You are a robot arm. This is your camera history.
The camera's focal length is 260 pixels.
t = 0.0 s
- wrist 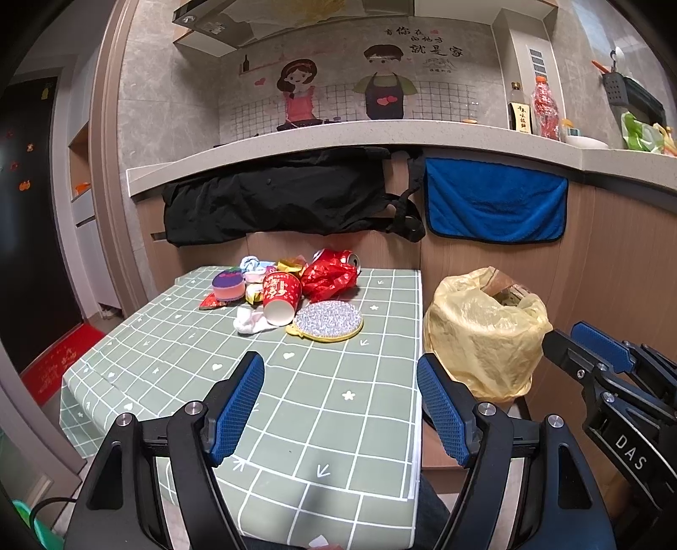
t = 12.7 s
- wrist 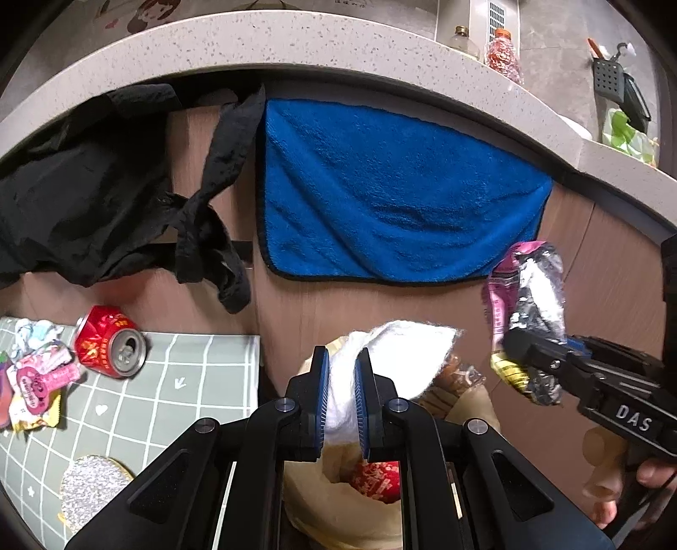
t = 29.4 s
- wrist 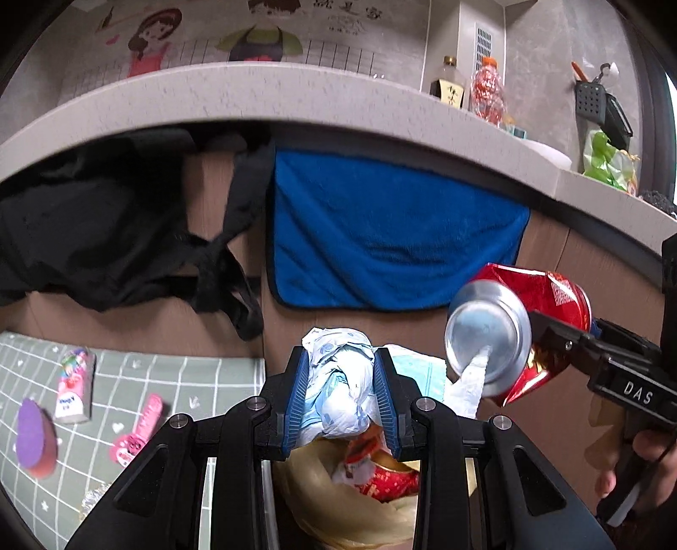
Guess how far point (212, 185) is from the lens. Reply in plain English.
Looking through the camera, point (212, 185) is about 21.1 cm away.

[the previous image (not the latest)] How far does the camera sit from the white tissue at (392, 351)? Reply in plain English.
From where the picture was taken, the white tissue at (392, 351) is about 12.7 cm away.

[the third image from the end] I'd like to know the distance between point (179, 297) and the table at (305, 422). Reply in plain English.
As the crow flies, point (179, 297) to the table at (305, 422) is 46.7 cm.

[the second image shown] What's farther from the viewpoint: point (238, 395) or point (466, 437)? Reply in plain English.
In terms of distance to the camera, between point (238, 395) and point (466, 437) the larger belongs to point (238, 395).

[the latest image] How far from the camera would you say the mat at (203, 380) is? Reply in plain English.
The range from the camera to the mat at (203, 380) is 27.0 cm.

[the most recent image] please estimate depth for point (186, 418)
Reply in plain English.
The distance between the lens and point (186, 418) is 6.2 cm.

